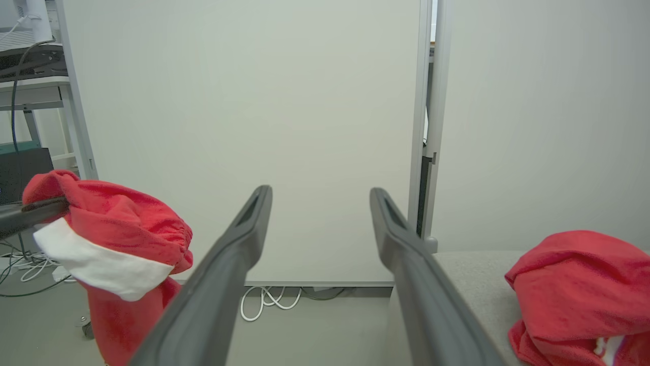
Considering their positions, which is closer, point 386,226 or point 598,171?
point 386,226

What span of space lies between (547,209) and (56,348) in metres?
1.50

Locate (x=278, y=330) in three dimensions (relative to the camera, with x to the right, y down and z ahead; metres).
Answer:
(-0.132, 0.447, 0.739)

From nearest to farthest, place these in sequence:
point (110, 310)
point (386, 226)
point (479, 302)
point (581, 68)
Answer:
1. point (386, 226)
2. point (110, 310)
3. point (479, 302)
4. point (581, 68)

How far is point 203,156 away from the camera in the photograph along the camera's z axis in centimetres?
72.7

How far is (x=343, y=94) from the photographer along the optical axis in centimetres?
65.8

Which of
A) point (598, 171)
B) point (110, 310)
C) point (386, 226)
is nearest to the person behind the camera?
point (386, 226)

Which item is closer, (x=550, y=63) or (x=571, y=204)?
(x=550, y=63)

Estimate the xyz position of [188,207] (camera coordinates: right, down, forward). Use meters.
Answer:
(-0.421, 0.083, 0.776)

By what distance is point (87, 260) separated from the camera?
0.16m

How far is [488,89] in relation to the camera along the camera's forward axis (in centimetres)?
62.8

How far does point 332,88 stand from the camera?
2.151 ft

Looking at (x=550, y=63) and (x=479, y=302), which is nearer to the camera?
(x=479, y=302)

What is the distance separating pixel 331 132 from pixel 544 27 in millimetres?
585

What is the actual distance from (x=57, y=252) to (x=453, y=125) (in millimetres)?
755

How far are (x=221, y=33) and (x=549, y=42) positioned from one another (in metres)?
0.83

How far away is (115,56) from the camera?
0.66 metres

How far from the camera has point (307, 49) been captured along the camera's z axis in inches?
24.83

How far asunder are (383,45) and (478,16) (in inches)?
9.21

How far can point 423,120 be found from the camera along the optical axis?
66.9cm

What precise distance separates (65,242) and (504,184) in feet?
2.87

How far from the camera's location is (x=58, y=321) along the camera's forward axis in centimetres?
76.7

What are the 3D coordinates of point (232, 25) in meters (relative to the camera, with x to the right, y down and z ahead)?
(-0.228, -0.397, 0.624)
